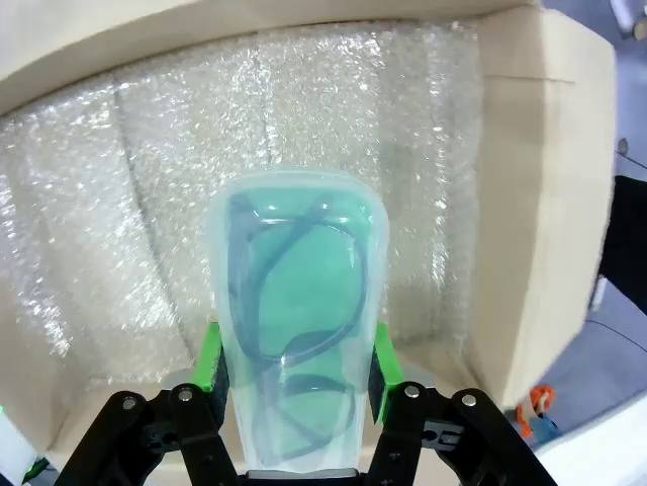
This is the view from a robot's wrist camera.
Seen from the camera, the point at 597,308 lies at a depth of 1509 millimeters.
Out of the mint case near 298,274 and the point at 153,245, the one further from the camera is the point at 153,245.
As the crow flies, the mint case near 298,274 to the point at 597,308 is 2019 millimeters.
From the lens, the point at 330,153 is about 224 millimeters away.
